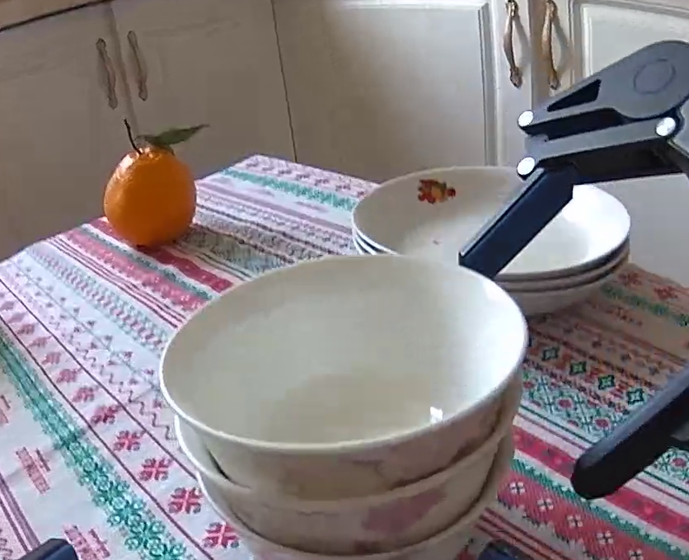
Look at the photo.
Input: Depth reading at the spot at <549, 154>? Reply in plain English.
Output: The image puts the spot at <549, 154> at a depth of 21.8 cm.
Input: Tell me the distance between the camera and the small fruit motif at <437, 192>. Reply in plain English.
Output: From the lens, the small fruit motif at <437, 192> is about 46.2 cm away.
Input: hey which is further back, the spot at <67, 371> or the spot at <110, 157>
Reply in plain English.
Output: Between the spot at <67, 371> and the spot at <110, 157>, the one lying at greater depth is the spot at <110, 157>.
Input: Which one's further back, the spot at <34, 106> or the spot at <615, 218>? Reply in plain English.
Output: Of the spot at <34, 106> and the spot at <615, 218>, the one farther from the camera is the spot at <34, 106>.
Input: From the camera, how far is the spot at <256, 129>? Reply in plain English.
Output: Looking through the camera, the spot at <256, 129> is about 134.8 cm away.
Input: distance the small fruit motif at <437, 192> and the spot at <110, 157>
Reply in plain English.
Output: The distance from the small fruit motif at <437, 192> to the spot at <110, 157> is 86.6 cm.
Input: What is the distance between the camera and the spot at <366, 261>? Reply in plain English.
Output: The estimated depth of the spot at <366, 261> from the camera is 23.1 cm.
